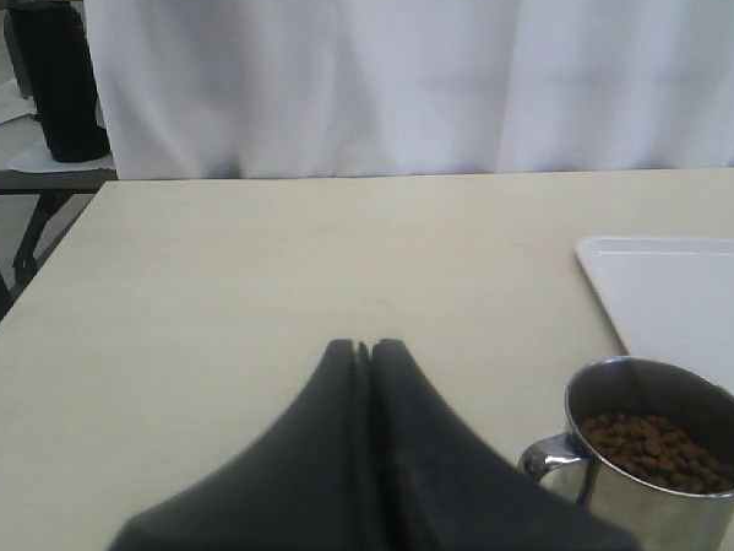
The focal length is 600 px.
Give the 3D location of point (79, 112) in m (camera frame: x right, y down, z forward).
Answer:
(-0.334, -0.189, 0.703)

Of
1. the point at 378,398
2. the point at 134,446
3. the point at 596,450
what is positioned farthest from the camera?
the point at 134,446

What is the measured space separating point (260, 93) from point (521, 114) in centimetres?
27.2

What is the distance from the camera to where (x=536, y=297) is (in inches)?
18.50

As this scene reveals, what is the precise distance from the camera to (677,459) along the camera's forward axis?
10.97 inches

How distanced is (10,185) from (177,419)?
483 mm

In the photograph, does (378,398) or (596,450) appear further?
(596,450)

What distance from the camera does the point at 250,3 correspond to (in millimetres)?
556

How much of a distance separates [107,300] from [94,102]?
0.341m

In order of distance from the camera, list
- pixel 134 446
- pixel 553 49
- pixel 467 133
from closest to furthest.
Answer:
pixel 134 446 < pixel 553 49 < pixel 467 133

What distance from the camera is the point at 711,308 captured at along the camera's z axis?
0.458m

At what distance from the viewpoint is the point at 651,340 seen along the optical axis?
1.398ft

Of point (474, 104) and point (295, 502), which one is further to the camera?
point (474, 104)

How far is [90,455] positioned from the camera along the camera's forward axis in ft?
1.140

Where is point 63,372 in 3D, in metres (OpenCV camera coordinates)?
(-0.199, 0.063, 0.404)

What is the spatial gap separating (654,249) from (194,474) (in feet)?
1.365

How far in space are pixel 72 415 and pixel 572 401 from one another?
288mm

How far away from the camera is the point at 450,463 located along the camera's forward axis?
74 mm

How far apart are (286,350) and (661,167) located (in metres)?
0.492

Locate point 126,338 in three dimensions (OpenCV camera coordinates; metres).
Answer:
(-0.170, 0.044, 0.434)

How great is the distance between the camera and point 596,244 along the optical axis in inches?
20.89

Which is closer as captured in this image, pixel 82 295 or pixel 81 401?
pixel 81 401

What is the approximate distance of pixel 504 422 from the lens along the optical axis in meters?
0.365
